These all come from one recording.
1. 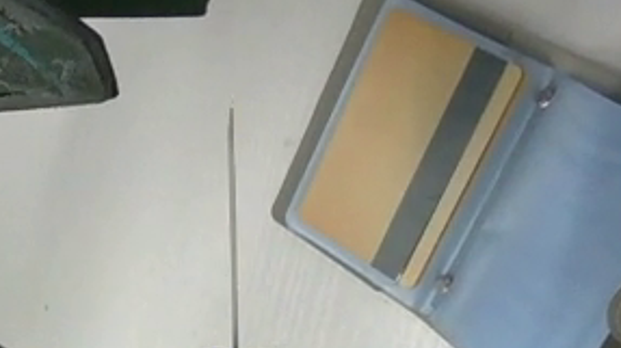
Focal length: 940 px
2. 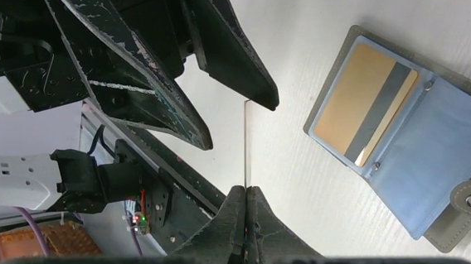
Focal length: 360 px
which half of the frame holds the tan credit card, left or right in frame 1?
right
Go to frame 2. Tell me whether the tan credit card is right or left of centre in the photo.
right
